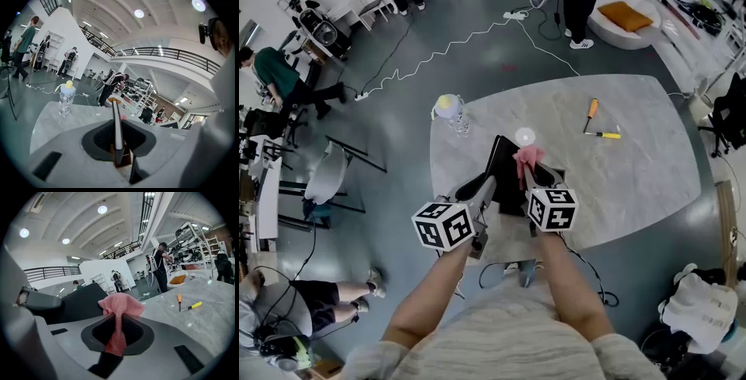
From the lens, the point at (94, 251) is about 659 centimetres away.
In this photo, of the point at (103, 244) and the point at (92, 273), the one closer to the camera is the point at (92, 273).
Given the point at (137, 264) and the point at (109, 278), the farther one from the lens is the point at (137, 264).
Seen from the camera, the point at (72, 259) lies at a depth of 455 centimetres.
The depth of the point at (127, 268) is 372 centimetres.
